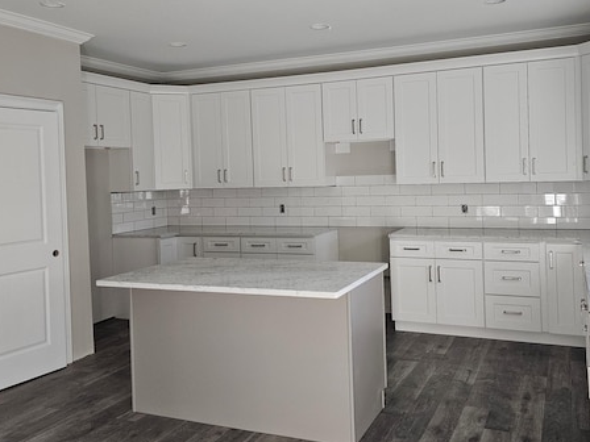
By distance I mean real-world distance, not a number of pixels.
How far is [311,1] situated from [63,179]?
7.96ft

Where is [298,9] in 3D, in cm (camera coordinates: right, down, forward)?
(3, -157, 408)

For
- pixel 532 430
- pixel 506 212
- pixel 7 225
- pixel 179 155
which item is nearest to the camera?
pixel 532 430

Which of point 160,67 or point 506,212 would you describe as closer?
point 506,212

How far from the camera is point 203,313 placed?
348 centimetres

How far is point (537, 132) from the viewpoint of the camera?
4.69m

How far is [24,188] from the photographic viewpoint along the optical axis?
436 centimetres

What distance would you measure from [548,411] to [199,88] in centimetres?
463

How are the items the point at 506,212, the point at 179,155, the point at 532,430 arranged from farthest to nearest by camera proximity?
the point at 179,155
the point at 506,212
the point at 532,430

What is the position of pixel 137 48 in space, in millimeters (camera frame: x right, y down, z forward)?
(-1462, -1620, 5287)

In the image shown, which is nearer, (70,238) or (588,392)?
(588,392)

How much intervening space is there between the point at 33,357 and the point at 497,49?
15.5ft

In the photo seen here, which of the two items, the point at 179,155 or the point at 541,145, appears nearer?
the point at 541,145

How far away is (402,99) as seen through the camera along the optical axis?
5206 millimetres

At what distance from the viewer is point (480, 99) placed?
4.89 m

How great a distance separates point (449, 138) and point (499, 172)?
548mm

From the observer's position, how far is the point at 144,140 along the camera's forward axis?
234 inches

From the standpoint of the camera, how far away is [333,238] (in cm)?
590

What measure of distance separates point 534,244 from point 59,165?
12.8ft

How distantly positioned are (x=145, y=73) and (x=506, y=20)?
3.95m

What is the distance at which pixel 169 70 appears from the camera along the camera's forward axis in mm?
6429

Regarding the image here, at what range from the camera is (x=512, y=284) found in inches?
183

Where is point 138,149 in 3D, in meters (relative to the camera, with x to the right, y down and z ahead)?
(-1.59, -0.74, 5.87)
